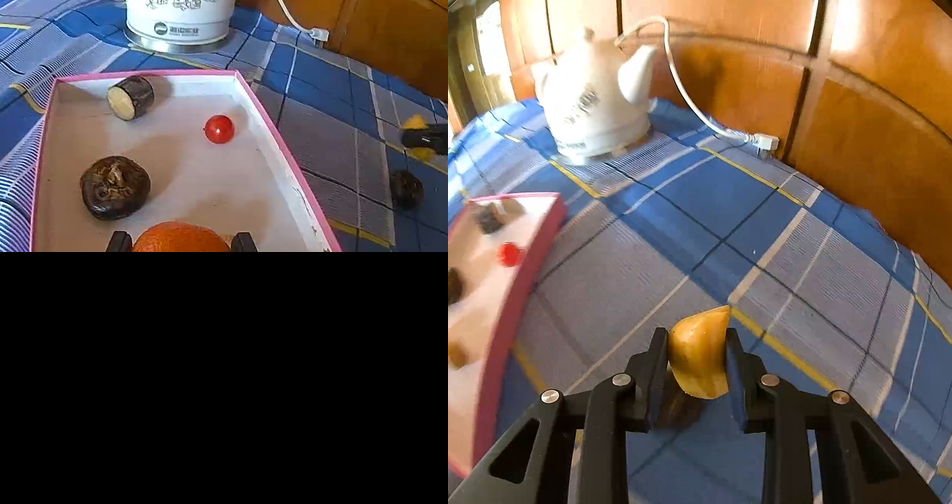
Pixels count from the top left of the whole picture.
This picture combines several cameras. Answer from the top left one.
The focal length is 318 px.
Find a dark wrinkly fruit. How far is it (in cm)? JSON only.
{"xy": [114, 188], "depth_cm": 20.6}
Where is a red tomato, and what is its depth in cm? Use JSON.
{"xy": [219, 128], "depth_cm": 26.7}
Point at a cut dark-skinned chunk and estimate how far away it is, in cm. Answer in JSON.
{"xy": [131, 98], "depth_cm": 26.8}
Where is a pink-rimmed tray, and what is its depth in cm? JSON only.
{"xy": [297, 180], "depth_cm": 22.6}
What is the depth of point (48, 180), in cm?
22.3
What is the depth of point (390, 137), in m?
0.336
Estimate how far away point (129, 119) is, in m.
0.283
